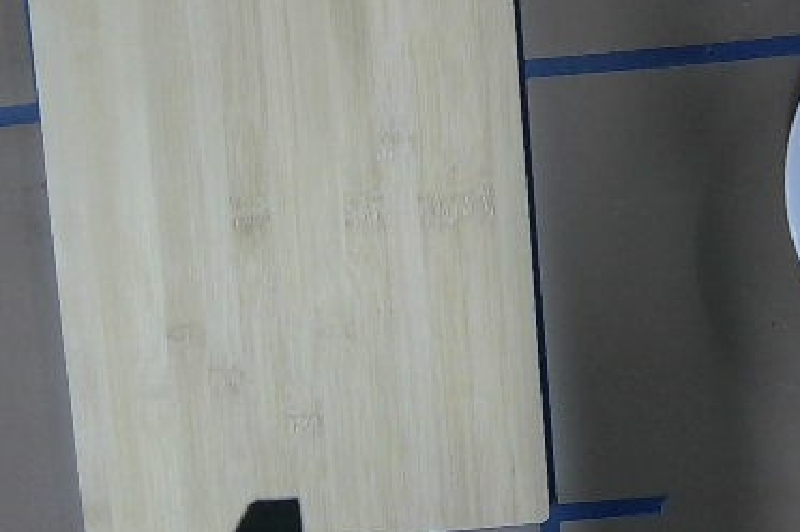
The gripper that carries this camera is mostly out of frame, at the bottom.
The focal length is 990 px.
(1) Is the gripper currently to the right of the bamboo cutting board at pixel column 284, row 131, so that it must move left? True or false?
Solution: True.
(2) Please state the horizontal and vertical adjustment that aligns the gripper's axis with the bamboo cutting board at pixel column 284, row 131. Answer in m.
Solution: 0.134m to the left, 0.038m up.
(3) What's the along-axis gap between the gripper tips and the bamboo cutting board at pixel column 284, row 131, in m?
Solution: 0.353m.
